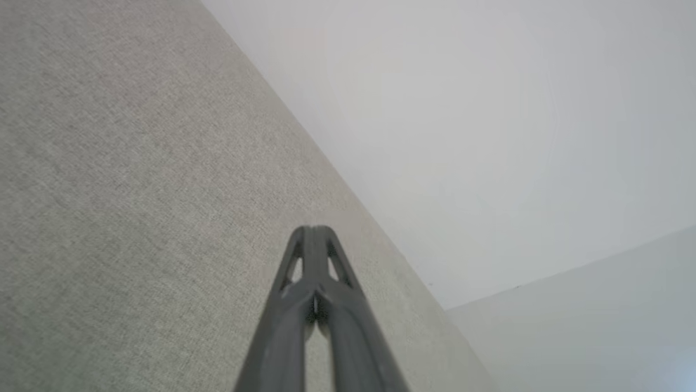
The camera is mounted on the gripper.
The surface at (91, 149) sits 161 mm from the camera.
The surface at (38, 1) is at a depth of 175 mm.
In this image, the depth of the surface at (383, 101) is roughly 575 mm.
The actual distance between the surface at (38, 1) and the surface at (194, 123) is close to 113 mm.
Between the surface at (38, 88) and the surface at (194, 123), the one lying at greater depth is the surface at (194, 123).
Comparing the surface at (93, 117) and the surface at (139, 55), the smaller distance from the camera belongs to the surface at (93, 117).
